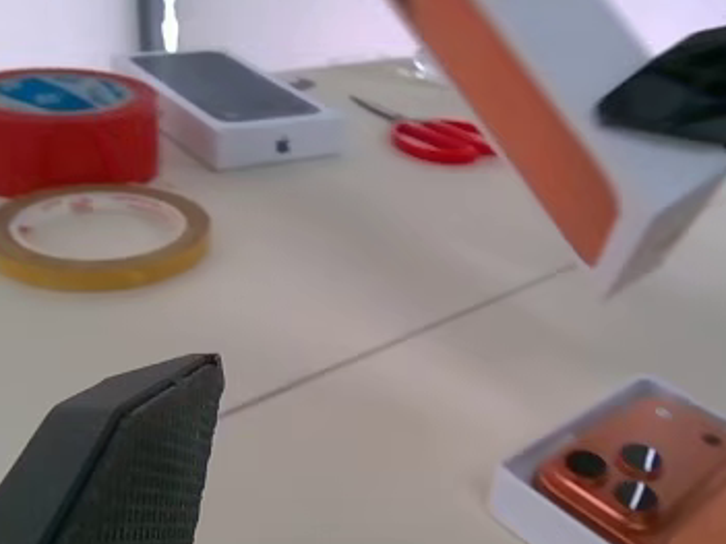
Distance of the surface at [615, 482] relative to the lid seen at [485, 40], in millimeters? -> Around 141 millimeters, point to point.
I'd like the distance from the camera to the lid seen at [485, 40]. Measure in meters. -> 0.24 meters, roughly.
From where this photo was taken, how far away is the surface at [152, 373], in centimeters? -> Somewhere near 9 centimeters.
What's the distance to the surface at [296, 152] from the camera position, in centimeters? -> Roughly 55 centimeters.
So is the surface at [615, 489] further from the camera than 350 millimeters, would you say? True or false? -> False.
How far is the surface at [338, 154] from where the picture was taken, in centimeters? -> It's about 57 centimeters away.
